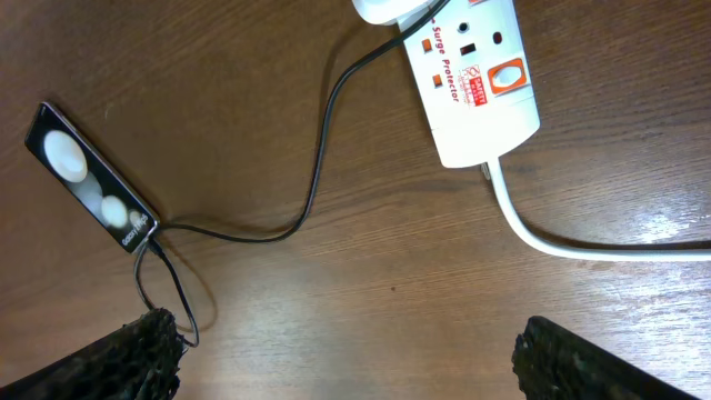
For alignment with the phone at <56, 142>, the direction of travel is left.
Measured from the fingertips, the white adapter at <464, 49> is 0.19 m away.
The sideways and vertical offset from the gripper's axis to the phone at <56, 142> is 0.31 m to the left and 0.03 m down.
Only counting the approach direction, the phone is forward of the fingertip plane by 0.29 m.
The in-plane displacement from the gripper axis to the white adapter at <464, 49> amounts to 0.07 m to the right and 0.06 m up.
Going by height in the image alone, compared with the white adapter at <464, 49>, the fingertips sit lower.
